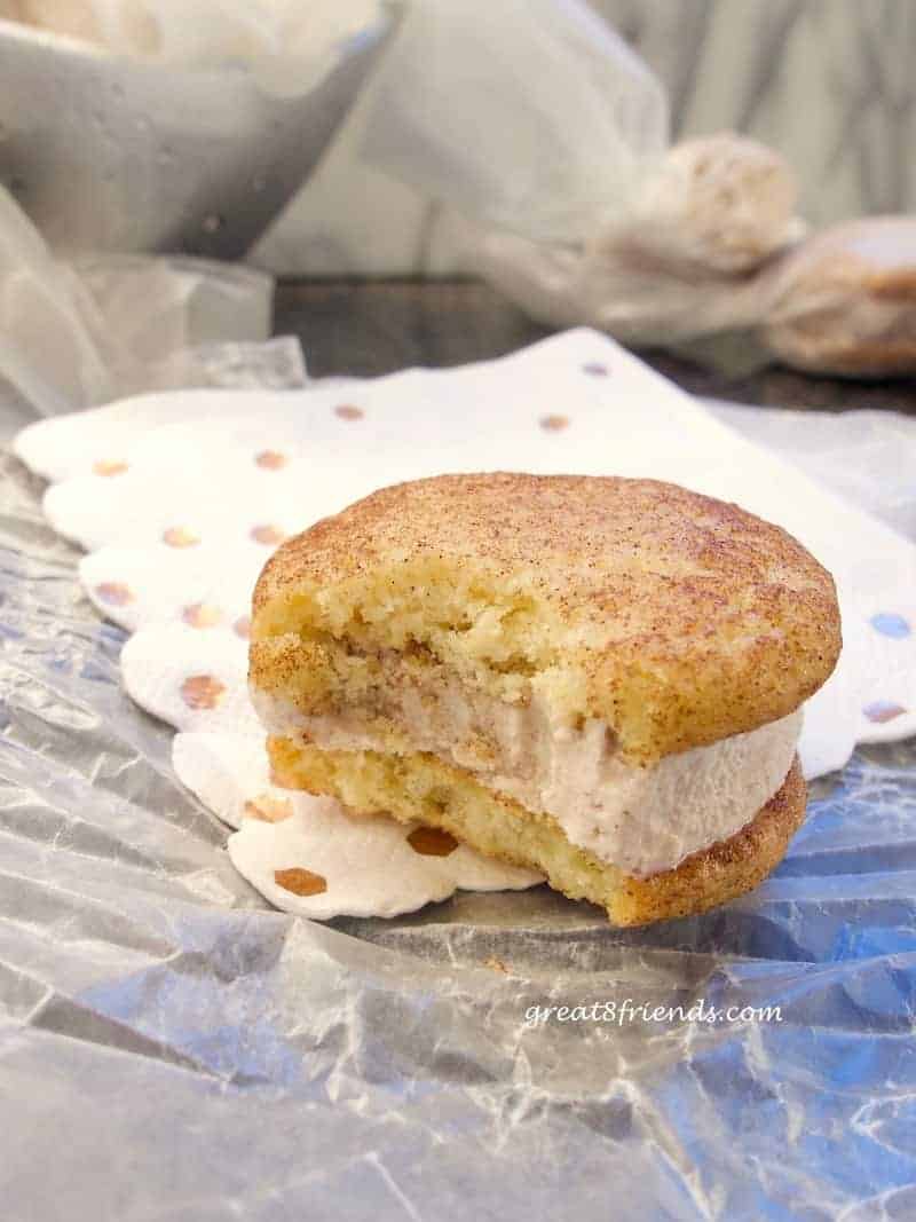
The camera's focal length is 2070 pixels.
Give an estimate of the distance between the ice cream sandwich at (552, 678) and the bottom cookie at (538, 830).
I'd say 1.0 inches.
the depth at the ice cream sandwich at (552, 678)?
Close to 9.8 inches.
Is the camera more than 8 inches away from the ice cream filling?
Yes
Could you estimate how far the spot at (261, 1029) is from the camera?
Roughly 9.5 inches from the viewpoint.
For my depth test, please say which of the spot at (88, 999) and the spot at (69, 593) is the farther object.
The spot at (69, 593) is deeper.
How far apart are the ice cream filling at (571, 769) and the spot at (69, 593) in real space, point to point?
About 4.2 inches.
Along the viewing direction, how far away is the bottom cookie at (538, 830)?
10.4 inches.
The spot at (329, 890) to the spot at (88, 999), how far?
It's about 1.4 inches.
